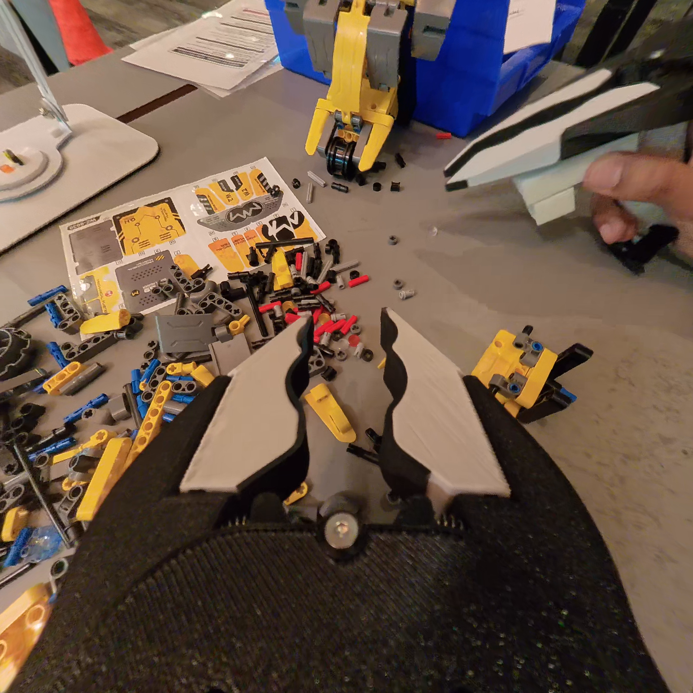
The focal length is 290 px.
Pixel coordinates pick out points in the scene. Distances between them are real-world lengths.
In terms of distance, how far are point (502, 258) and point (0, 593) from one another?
35.8 cm

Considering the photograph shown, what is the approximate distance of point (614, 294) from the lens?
0.214 metres

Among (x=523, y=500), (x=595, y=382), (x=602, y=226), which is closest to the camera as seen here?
(x=523, y=500)

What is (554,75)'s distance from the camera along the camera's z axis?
1.177 feet

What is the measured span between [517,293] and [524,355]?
0.224ft

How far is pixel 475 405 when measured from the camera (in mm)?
84

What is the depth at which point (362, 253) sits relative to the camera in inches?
9.27

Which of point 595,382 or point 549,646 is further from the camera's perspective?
point 595,382

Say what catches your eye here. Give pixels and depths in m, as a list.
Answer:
- gray table (621, 469): 0.162 m
- yellow model (356, 94): 0.224 m

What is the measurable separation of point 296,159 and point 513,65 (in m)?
0.216

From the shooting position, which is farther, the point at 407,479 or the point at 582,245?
the point at 582,245

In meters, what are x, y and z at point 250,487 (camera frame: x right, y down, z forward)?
(-0.021, 0.031, 0.063)

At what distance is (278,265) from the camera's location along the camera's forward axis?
0.223 metres

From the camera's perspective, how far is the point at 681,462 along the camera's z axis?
0.534 feet

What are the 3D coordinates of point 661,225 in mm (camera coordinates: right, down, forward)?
(218, -84, 201)

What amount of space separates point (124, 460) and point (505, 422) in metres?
0.187

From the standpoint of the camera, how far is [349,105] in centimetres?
23.4

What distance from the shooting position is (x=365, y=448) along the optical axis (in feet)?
0.554
